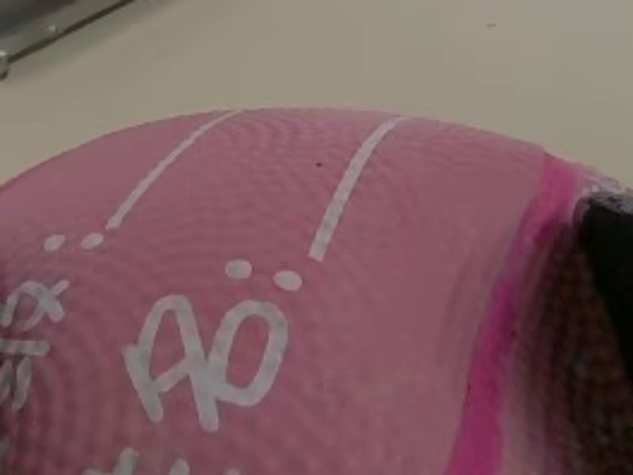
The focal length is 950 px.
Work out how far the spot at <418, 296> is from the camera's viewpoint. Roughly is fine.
9 centimetres
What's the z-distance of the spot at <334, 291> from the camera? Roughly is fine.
9 centimetres
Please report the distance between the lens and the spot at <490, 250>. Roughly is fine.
10 centimetres
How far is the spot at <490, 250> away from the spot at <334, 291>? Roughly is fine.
2 centimetres
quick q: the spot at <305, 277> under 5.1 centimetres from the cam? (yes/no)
no
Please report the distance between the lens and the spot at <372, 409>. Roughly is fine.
8 centimetres
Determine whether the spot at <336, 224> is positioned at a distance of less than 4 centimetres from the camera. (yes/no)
no
